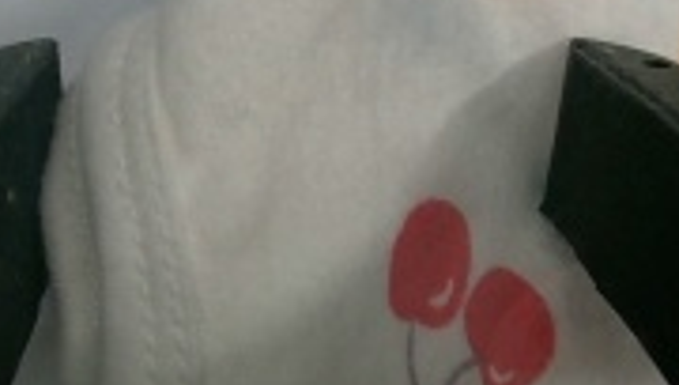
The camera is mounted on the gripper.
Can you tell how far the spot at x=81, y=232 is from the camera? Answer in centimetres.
It's roughly 8.6 centimetres from the lens.
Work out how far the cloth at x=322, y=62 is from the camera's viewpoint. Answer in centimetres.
Maybe 9.5 centimetres.
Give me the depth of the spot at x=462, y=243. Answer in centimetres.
Depth: 9.8 centimetres.
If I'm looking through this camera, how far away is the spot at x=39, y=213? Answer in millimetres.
Looks like 86 millimetres.
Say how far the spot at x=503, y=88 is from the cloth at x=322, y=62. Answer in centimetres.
It's about 2.2 centimetres.
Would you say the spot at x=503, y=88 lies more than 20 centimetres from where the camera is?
Nope
